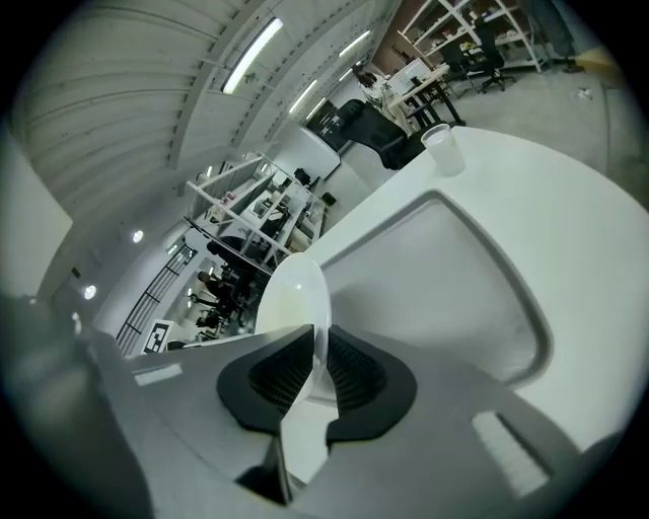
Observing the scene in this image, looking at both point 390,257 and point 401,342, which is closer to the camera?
point 401,342

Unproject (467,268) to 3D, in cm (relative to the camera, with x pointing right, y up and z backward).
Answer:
(11.0, -1.0, -9.3)

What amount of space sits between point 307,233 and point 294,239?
31.5cm

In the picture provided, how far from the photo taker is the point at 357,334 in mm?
147

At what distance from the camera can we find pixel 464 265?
9.6 centimetres

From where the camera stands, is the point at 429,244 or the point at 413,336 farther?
the point at 429,244

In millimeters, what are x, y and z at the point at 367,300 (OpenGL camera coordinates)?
(46, -50, -161)

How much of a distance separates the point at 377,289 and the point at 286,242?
4.870ft

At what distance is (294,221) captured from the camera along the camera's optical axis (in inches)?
72.00

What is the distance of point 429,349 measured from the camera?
0.288 ft

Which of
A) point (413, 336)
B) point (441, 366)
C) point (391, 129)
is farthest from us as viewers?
point (391, 129)

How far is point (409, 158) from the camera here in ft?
2.464

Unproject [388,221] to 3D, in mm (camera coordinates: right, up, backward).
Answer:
(84, 44, -192)

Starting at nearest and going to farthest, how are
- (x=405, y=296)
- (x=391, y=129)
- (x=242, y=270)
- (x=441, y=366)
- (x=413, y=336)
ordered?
(x=441, y=366) < (x=413, y=336) < (x=405, y=296) < (x=391, y=129) < (x=242, y=270)

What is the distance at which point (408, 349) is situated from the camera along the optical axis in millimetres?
101

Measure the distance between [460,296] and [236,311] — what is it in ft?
9.462

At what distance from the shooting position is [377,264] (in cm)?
17.8

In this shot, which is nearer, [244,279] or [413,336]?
[413,336]

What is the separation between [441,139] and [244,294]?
106.21 inches

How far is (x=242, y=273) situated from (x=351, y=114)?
2.034 metres

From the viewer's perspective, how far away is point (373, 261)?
18.6 centimetres

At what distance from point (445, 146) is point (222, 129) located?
302.8 cm

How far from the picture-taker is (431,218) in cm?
14.3
